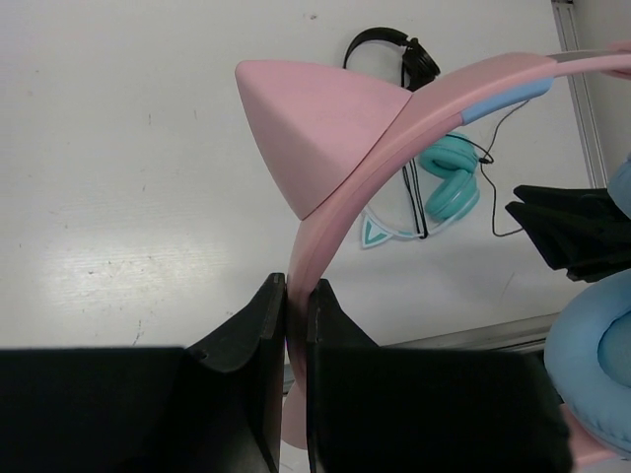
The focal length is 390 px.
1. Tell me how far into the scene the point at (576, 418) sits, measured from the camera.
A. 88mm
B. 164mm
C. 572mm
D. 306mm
B
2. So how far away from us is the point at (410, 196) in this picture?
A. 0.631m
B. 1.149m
A
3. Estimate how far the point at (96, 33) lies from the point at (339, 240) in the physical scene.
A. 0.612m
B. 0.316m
A
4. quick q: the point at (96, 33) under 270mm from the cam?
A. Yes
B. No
B
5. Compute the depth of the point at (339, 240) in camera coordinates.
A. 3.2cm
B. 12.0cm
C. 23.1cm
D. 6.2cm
B
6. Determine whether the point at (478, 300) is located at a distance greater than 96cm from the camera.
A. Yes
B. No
B
